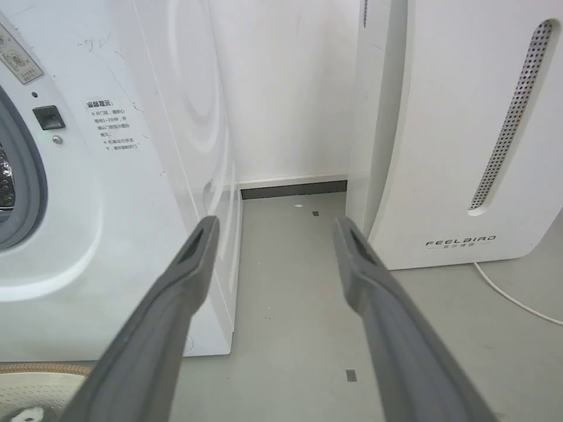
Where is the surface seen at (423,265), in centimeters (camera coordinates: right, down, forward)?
(31.7, 12.1, 65.6)

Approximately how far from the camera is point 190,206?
0.35 meters

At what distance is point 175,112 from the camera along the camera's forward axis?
330mm

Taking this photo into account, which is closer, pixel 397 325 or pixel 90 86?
pixel 397 325

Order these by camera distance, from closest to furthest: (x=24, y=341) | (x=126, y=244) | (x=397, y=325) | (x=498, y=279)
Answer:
(x=397, y=325) < (x=126, y=244) < (x=24, y=341) < (x=498, y=279)

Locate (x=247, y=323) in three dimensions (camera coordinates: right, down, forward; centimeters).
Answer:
(-7.2, 23.7, 60.6)

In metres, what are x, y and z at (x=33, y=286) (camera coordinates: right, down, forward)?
(-0.365, 0.111, 0.401)

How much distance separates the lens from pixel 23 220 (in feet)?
1.08

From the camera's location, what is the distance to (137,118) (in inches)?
9.78

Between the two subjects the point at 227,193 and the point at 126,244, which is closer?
the point at 126,244

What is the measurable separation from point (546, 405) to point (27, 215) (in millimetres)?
802

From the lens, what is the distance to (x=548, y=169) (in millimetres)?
488

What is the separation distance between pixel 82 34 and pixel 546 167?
0.66m

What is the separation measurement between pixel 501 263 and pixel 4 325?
0.99 meters

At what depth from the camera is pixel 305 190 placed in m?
0.94

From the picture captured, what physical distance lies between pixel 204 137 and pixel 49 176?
228mm

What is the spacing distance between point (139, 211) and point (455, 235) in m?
0.58

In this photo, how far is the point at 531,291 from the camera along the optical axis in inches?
24.00

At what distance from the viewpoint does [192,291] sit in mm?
82

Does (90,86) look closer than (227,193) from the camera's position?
Yes

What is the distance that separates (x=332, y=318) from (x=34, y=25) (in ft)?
2.02

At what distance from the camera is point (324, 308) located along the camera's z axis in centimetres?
62.3

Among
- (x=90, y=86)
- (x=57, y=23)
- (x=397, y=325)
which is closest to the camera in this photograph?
(x=397, y=325)
